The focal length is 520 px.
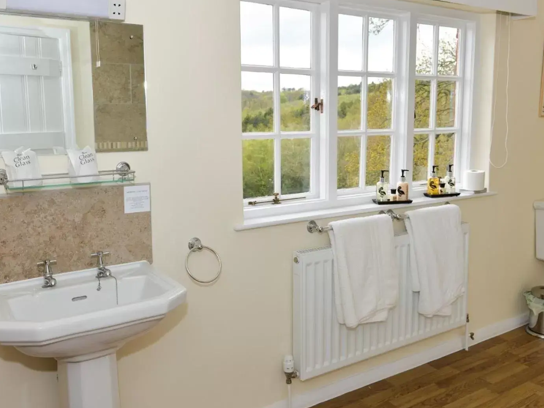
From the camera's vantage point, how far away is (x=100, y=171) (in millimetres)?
1859

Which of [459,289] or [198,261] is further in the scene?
[459,289]

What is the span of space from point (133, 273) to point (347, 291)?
1.01m

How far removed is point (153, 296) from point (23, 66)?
2.94 ft

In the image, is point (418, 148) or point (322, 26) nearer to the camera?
point (322, 26)

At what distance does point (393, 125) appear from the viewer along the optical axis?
296 centimetres

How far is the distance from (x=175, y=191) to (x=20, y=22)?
81cm

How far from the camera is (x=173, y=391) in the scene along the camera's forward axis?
7.05ft

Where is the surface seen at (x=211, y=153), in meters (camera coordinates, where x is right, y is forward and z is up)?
(-0.25, 2.12, 0.21)

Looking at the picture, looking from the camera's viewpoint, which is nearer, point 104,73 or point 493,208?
point 104,73

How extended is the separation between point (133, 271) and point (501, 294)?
252 cm

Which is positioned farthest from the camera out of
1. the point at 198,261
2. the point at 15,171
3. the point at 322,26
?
the point at 322,26

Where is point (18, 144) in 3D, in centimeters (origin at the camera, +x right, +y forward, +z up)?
(-85, 169, 20)

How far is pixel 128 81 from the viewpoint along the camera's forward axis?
1.88m

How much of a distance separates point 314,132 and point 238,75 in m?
0.62

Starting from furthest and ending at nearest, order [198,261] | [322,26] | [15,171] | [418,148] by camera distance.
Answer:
[418,148]
[322,26]
[198,261]
[15,171]

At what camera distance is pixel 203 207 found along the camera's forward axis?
2.13m

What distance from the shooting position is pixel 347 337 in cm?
258

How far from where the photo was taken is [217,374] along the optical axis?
2272 millimetres

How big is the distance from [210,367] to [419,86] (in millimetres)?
1950

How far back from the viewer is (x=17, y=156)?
1641 mm

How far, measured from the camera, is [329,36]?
8.35 ft

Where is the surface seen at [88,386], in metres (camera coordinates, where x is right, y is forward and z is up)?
(-0.60, 1.67, -0.59)
